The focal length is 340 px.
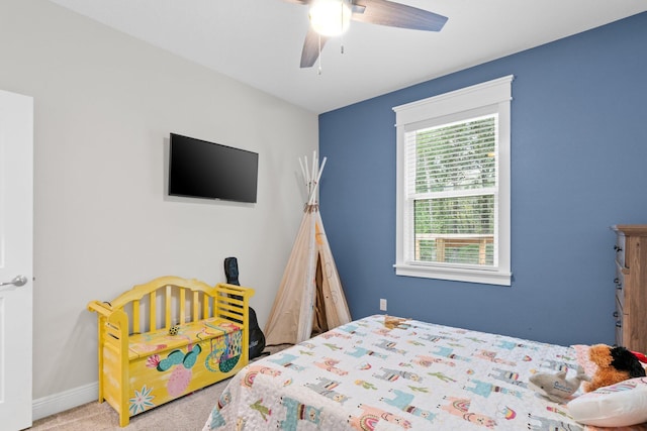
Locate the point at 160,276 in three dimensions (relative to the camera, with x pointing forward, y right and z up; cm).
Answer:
(267, -128, -48)

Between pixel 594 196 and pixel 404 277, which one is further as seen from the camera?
pixel 404 277

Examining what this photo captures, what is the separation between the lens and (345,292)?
3.83 m

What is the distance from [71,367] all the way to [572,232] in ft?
11.7

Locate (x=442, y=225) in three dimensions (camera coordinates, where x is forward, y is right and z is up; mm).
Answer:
(3189, 1113, -95)

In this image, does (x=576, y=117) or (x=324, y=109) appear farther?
(x=324, y=109)

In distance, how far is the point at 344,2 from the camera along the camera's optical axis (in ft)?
5.07

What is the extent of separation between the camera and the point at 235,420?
152 cm

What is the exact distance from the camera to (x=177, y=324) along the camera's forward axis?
2742 millimetres

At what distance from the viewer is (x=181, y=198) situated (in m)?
2.82

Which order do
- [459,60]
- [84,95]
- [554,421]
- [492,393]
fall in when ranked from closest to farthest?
[554,421]
[492,393]
[84,95]
[459,60]

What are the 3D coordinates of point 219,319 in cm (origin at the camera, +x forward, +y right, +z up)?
(288, -88, -88)

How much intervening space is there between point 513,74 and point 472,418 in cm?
263

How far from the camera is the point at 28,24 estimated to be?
208cm

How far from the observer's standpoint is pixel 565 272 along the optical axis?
250 centimetres

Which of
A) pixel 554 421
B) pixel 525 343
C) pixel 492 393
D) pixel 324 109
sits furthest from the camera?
pixel 324 109

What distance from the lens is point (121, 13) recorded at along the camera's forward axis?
89.0 inches

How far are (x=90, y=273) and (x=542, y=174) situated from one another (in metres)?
3.34

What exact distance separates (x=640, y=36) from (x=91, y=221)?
3873mm

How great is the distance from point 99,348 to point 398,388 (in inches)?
80.9

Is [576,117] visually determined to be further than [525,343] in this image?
Yes

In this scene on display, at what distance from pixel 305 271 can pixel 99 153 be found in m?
2.02

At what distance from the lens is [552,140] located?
101 inches
